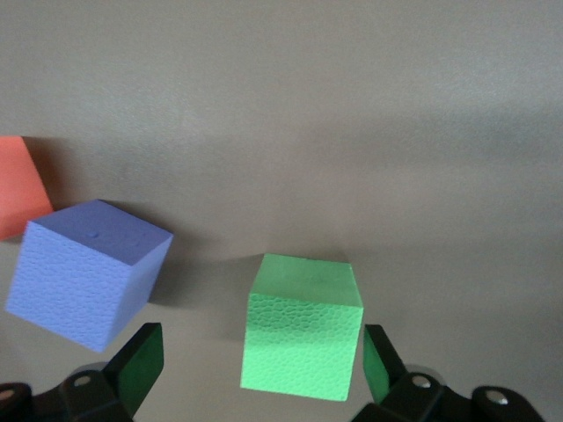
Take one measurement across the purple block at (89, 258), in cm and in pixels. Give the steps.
Actual size ≈ 8.3 cm
Edges: (56, 332), (113, 206)
Apparent size = sqrt((113 - 56)^2 + (332 - 206)^2) = 138 px
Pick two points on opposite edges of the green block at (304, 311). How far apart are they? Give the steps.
Actual size ≈ 8.0 cm
Edges: (293, 394), (312, 260)
Apparent size = sqrt((312 - 293)^2 + (394 - 260)^2) = 135 px
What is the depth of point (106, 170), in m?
0.23
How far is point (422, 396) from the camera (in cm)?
9.7
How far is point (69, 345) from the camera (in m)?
0.27
